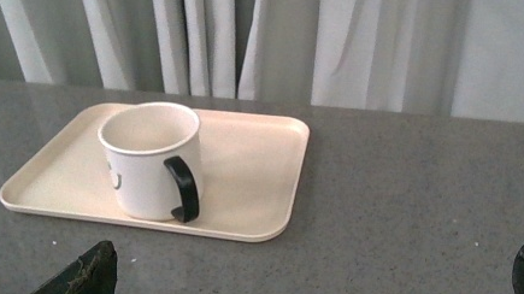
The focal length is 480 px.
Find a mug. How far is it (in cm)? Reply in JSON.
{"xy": [168, 133], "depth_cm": 50.4}
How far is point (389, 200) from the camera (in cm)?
49.6
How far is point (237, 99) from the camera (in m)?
0.697
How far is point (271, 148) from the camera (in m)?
0.582
